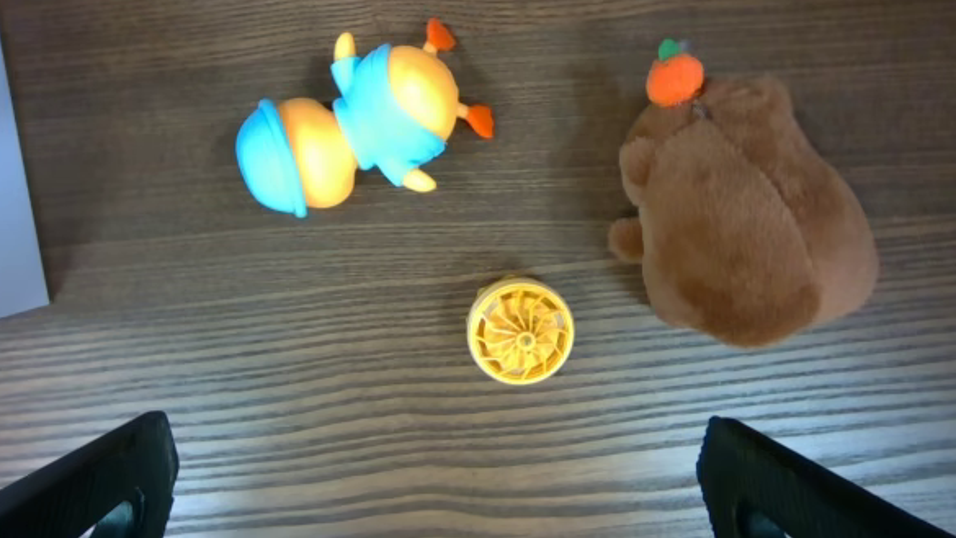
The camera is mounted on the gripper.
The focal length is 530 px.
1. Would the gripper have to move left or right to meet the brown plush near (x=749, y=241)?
right
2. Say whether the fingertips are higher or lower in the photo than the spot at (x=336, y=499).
Higher
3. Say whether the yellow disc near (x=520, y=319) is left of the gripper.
No
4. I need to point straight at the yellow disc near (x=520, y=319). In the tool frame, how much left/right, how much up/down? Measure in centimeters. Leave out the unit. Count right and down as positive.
[3.7, 6.5]
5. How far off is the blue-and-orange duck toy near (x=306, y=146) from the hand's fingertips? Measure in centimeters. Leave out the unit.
16.2
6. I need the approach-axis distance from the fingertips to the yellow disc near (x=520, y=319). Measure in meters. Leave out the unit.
0.142
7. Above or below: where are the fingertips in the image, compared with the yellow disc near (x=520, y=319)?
Below
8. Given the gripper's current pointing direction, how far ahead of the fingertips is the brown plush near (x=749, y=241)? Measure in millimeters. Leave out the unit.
102
